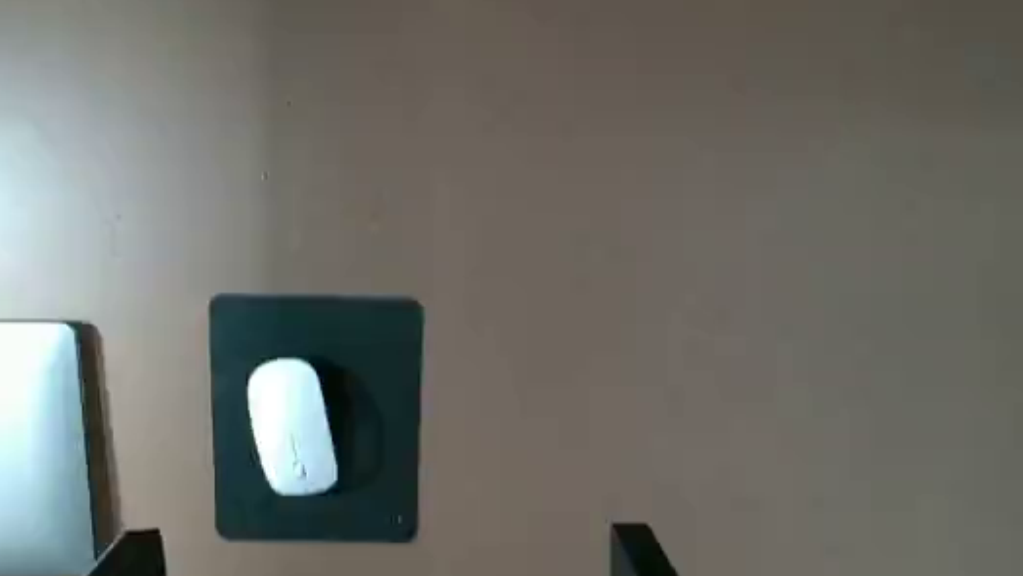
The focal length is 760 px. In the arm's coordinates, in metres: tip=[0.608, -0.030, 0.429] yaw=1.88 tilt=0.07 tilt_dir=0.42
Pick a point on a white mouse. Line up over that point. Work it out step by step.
White mouse: pixel (291, 436)
Where the gripper would land: (422, 235)
Offset right in the image: about -0.100 m
Offset up in the image: about -0.148 m
Image right, in the arm's axes = (cos(yaw), sin(yaw)) = (cos(1.88), sin(1.88)) = (-0.304, 0.953)
Image up, in the arm's axes = (-sin(yaw), cos(yaw)) = (-0.953, -0.304)
Move = offset right * image right + offset up * image up = -0.100 * (-0.304, 0.953) + (-0.148) * (-0.953, -0.304) = (0.171, -0.050) m
Goal = tip + move = (0.608, -0.030) + (0.171, -0.050) = (0.779, -0.080) m
Length of the move = sqrt(0.171^2 + (-0.050)^2) = 0.178 m
Already lined up (within 0.02 m)? 0.178 >= 0.02, so no
